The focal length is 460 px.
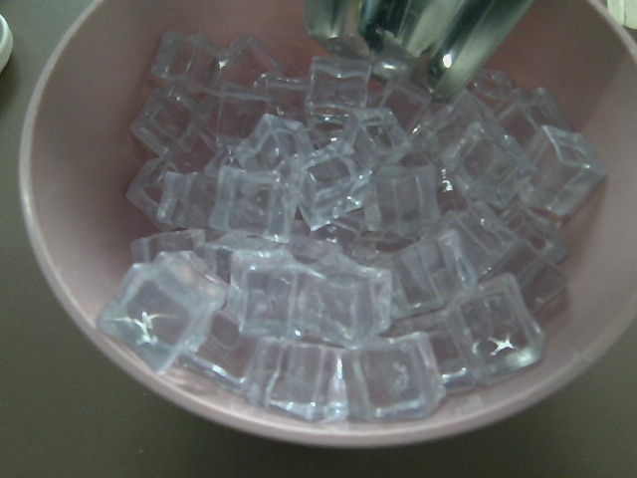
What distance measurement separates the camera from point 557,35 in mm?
174

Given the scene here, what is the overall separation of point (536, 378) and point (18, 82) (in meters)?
0.312

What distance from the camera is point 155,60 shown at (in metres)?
0.192

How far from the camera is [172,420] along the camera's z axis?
0.657 feet

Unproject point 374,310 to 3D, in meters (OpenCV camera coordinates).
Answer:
(0.018, 0.022, 0.146)

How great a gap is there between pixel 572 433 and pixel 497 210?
0.351ft

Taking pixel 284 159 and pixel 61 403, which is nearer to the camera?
pixel 284 159

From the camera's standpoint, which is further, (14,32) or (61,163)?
(14,32)

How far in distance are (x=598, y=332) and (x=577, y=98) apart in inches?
3.70

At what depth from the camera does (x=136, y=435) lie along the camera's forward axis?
198 mm

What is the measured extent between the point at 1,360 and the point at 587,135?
26.3 cm

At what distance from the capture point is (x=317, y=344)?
0.462 feet

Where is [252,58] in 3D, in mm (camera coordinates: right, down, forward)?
(-30, -82, 208)

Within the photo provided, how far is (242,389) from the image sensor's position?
0.448ft

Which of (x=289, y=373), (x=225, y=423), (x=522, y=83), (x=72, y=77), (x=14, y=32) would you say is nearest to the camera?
(x=225, y=423)

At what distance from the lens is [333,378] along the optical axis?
134 millimetres

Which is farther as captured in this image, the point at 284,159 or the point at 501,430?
the point at 501,430

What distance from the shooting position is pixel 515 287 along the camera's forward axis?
0.446 ft

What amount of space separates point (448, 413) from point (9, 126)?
0.912ft

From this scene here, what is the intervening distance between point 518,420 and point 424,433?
11.7 centimetres

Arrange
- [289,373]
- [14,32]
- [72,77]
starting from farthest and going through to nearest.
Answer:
1. [14,32]
2. [72,77]
3. [289,373]

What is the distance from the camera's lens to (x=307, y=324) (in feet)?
0.469

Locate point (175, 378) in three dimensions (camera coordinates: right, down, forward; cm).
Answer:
(-3.7, 3.5, 11.9)
